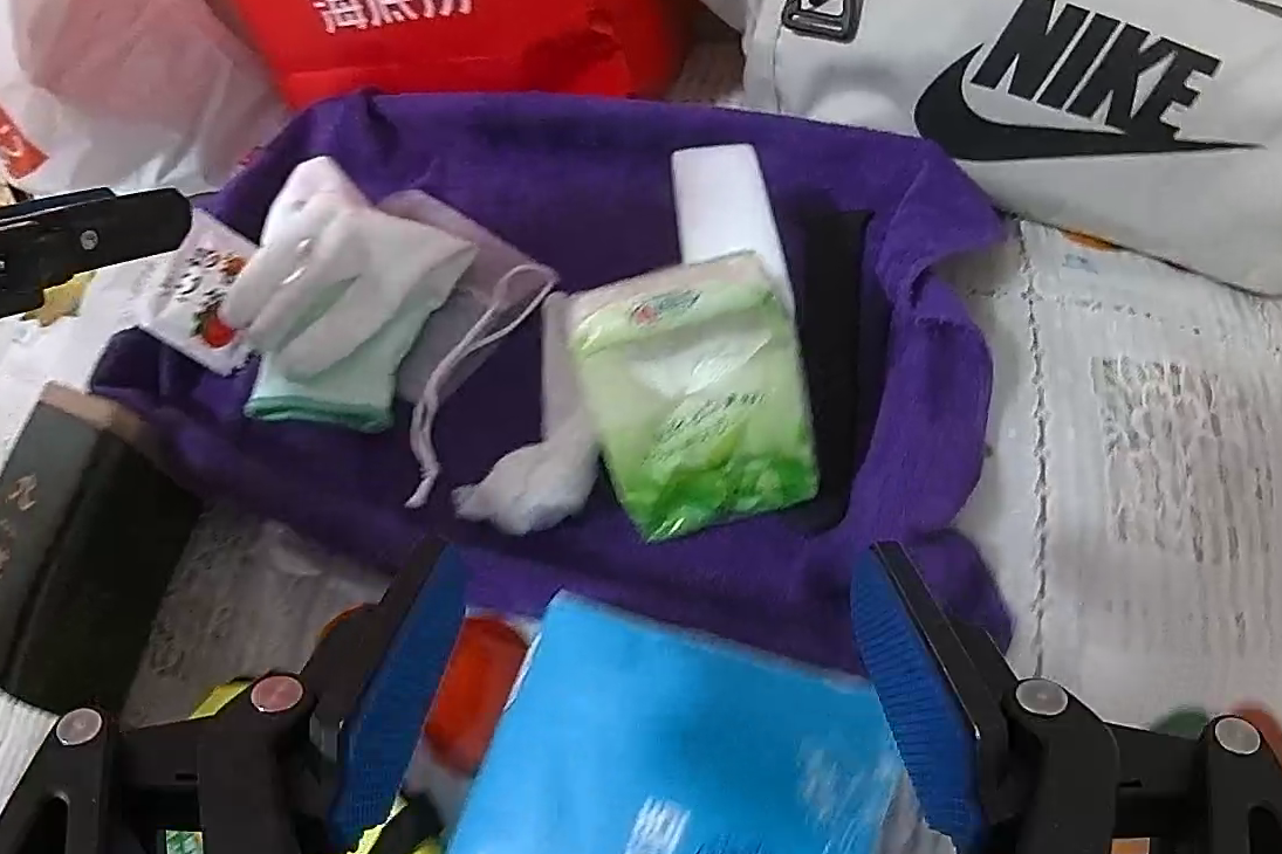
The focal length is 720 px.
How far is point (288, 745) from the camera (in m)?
0.064
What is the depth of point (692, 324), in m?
0.181
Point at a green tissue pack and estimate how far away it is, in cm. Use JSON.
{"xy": [692, 380], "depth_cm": 18.5}
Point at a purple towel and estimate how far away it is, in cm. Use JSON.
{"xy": [569, 180], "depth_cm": 32.2}
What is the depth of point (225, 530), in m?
0.246
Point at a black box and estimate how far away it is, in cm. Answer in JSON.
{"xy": [81, 534], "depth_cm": 19.0}
